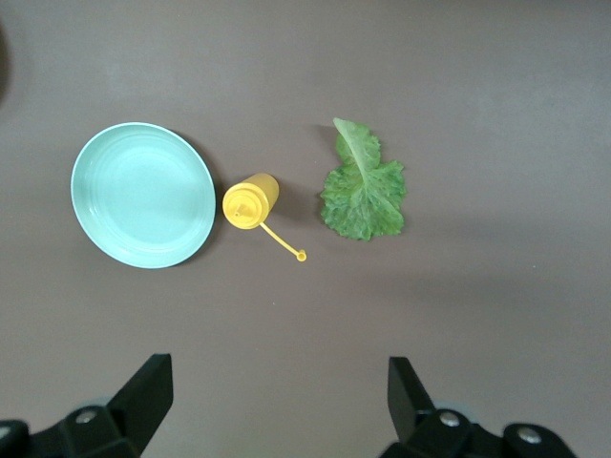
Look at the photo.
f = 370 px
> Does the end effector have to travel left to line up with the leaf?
no
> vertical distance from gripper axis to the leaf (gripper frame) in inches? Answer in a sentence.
It's 2.8 inches up.
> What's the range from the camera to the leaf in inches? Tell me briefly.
Around 19.3 inches.
